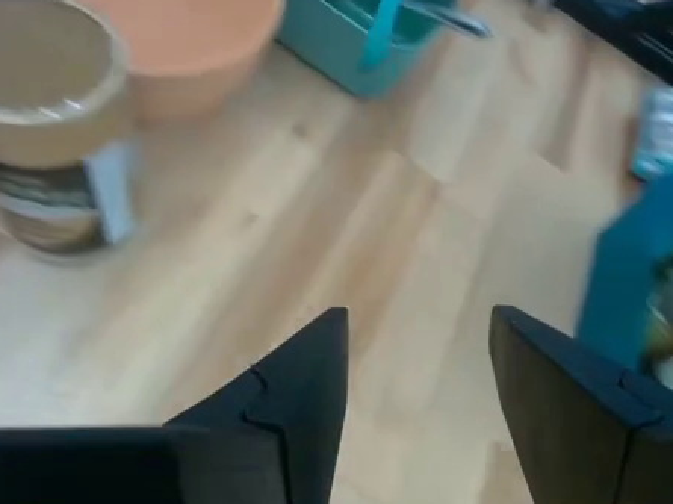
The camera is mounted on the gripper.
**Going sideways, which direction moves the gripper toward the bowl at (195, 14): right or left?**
Left.

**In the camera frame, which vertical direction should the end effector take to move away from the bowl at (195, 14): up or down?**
Down.

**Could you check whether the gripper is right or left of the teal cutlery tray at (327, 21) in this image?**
Right.

